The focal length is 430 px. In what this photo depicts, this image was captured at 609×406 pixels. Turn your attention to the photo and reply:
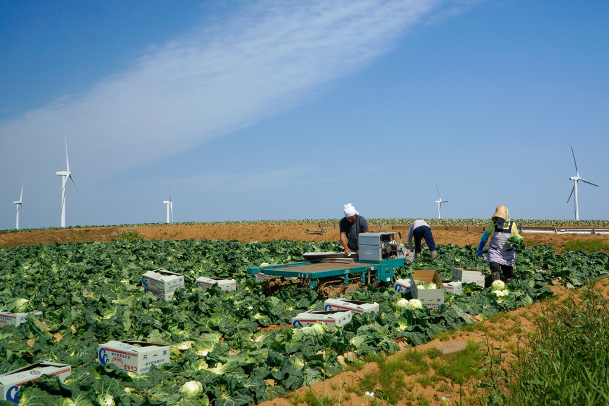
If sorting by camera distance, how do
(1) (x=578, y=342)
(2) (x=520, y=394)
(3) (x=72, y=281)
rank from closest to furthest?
(2) (x=520, y=394) < (1) (x=578, y=342) < (3) (x=72, y=281)

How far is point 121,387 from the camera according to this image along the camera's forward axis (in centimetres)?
470

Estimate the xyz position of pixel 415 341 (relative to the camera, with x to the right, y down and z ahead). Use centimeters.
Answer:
(161, 200, 618)

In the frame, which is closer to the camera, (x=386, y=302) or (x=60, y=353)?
(x=60, y=353)

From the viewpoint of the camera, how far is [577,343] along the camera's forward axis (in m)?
5.04

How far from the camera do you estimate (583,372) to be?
174 inches

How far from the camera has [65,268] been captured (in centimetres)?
1348

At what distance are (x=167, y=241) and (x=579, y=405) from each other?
2157 centimetres

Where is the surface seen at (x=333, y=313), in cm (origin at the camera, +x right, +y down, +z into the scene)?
(47, 175, 676)

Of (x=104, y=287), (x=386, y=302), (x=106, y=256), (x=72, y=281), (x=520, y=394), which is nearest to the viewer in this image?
(x=520, y=394)

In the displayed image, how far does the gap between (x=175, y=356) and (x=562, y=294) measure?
8023 millimetres

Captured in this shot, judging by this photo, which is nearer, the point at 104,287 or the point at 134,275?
the point at 104,287

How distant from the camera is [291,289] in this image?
30.7ft

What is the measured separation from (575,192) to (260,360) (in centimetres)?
5089

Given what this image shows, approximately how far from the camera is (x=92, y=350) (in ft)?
19.0

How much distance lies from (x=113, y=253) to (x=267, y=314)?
11.6 metres

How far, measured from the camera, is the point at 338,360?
546cm

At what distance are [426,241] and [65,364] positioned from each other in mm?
10869

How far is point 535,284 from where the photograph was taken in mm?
9719

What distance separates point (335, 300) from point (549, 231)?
28.9 m

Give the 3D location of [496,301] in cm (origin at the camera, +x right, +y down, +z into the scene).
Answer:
(367, 188, 816)

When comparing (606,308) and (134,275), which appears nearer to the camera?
(606,308)

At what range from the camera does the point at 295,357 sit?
17.5ft
